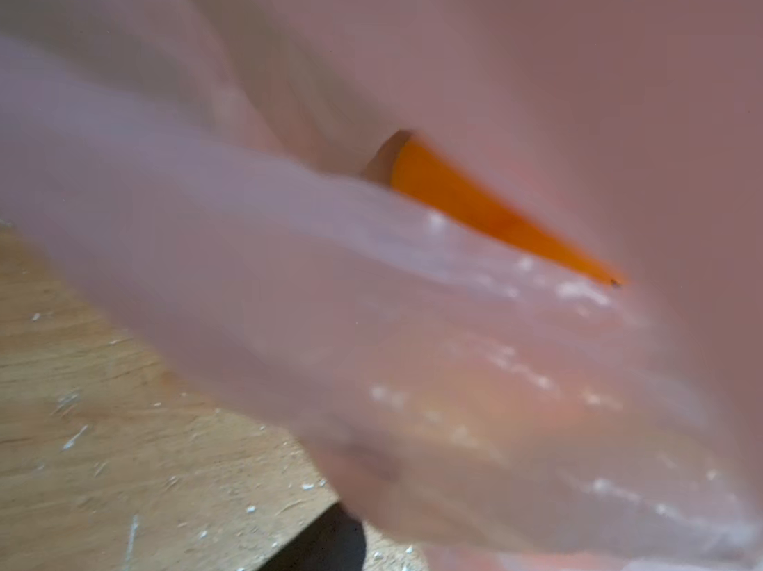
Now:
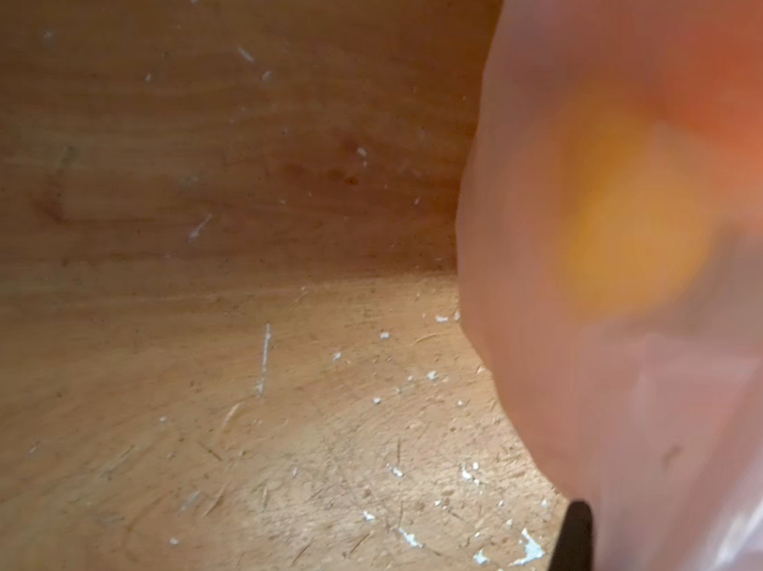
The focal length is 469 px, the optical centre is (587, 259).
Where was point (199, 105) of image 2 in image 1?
[83, 334]
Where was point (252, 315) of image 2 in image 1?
[120, 508]
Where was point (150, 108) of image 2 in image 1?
[36, 342]
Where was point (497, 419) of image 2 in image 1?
hidden
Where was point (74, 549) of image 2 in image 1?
out of view
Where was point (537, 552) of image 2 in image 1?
out of view
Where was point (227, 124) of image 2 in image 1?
[108, 346]
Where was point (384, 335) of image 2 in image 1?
[251, 509]
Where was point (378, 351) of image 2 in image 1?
[243, 524]
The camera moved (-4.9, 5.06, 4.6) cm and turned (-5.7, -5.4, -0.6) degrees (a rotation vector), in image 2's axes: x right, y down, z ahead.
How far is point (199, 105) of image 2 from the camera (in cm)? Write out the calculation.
Same point in image 1: (83, 334)
Lens distortion: small, but non-square pixels can throw off triangulation
Estimated depth ≈ 14.5 cm
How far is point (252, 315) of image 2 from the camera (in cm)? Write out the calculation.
Same point in image 1: (120, 508)
Lens distortion: small, but non-square pixels can throw off triangulation
Estimated depth ≈ 15.4 cm
